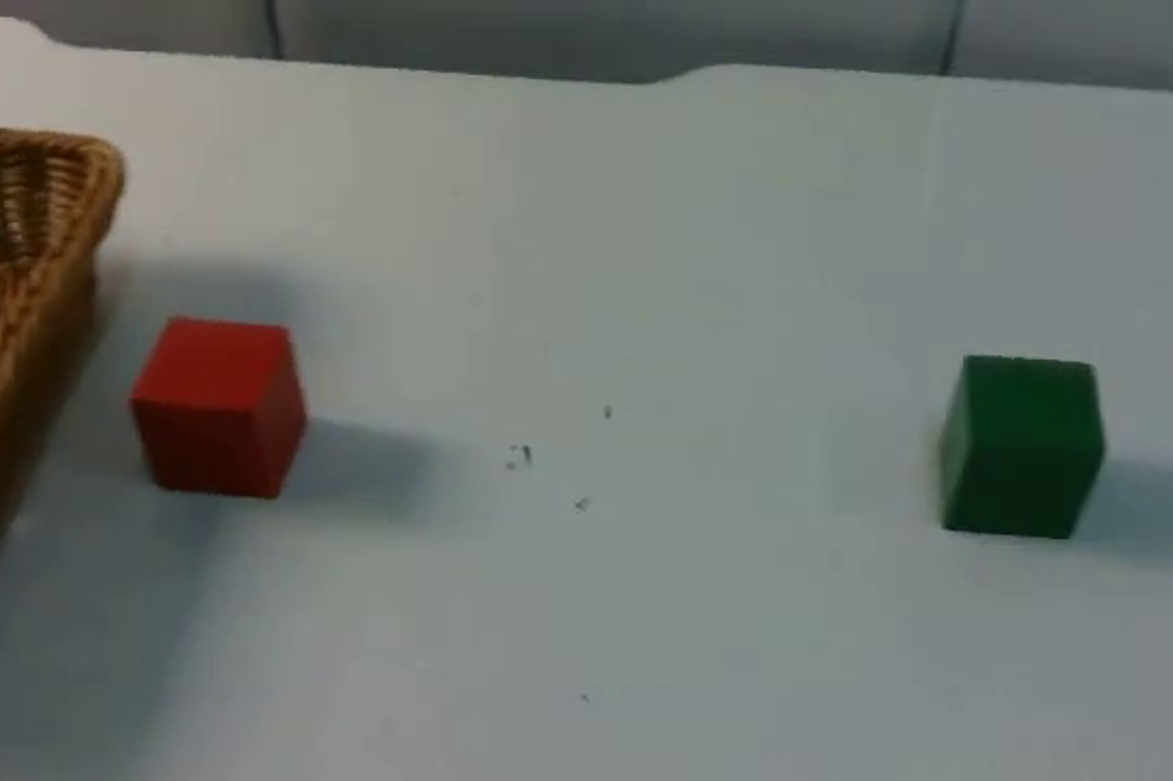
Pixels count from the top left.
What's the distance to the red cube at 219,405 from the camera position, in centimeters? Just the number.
49.5
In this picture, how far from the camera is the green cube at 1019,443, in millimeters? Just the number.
477
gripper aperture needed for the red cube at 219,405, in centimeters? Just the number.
7.3
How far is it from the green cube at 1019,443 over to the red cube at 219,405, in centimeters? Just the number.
29.7
